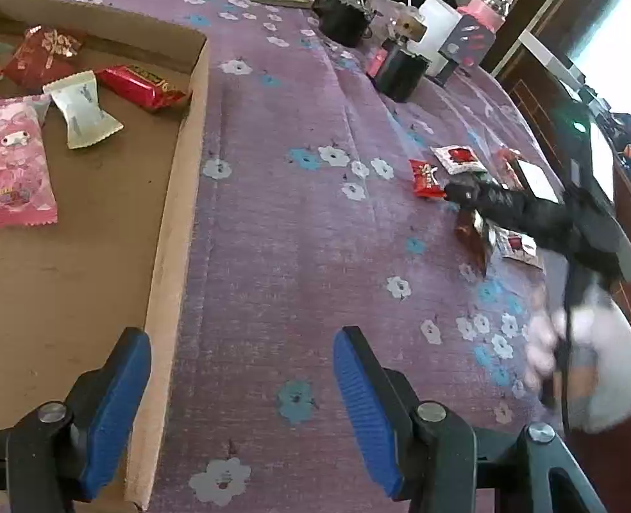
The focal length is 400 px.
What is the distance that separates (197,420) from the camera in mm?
157

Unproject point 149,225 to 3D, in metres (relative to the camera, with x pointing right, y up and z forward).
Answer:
(-0.085, 0.016, 0.191)

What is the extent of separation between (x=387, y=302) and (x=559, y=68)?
4.604 ft

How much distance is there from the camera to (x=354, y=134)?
33.5 centimetres

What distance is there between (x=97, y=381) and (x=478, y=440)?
3.55 inches

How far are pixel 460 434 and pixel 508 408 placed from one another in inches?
9.23

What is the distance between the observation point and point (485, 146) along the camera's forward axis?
0.471m

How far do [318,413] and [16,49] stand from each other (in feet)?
0.957

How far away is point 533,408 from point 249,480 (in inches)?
9.69

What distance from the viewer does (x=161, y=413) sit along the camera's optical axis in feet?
0.389

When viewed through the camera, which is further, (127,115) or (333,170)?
(333,170)

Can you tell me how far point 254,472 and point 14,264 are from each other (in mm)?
144

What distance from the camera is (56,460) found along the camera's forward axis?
0.184ft

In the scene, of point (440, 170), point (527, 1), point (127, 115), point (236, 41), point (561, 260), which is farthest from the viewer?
point (527, 1)

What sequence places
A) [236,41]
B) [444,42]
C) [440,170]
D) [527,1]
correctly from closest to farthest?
[236,41]
[440,170]
[444,42]
[527,1]

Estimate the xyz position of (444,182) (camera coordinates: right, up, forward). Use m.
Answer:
(0.130, 0.070, 0.375)

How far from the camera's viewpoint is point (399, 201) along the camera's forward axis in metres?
0.317

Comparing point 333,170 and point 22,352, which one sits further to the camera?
point 333,170

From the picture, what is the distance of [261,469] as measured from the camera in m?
0.159

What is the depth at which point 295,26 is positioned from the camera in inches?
16.60

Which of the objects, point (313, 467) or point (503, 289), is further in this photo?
point (503, 289)

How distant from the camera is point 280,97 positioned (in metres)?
0.315

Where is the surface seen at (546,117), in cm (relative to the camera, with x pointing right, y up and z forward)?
(82.6, 45.2, 114.5)
